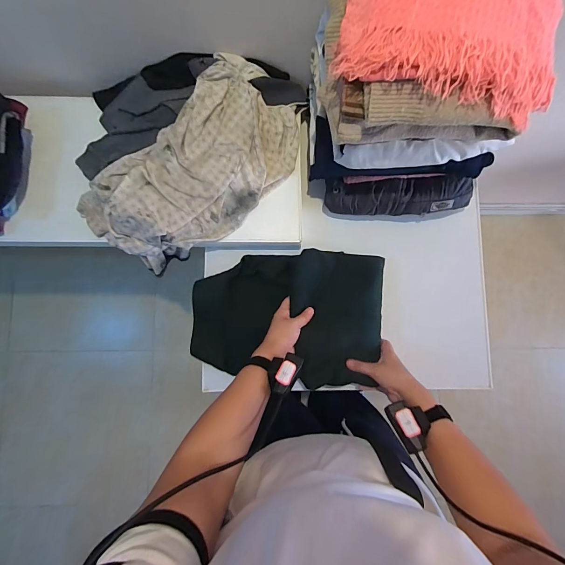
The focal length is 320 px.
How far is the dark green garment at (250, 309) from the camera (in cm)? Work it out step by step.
Opposite edges: (193, 319), (381, 319)
True span: about 36.2 cm
Apparent span = 381 - 193 = 188 px
Distance from the camera = focal length * true span / apparent span = 320 * 36.2 / 188 = 61.6 cm
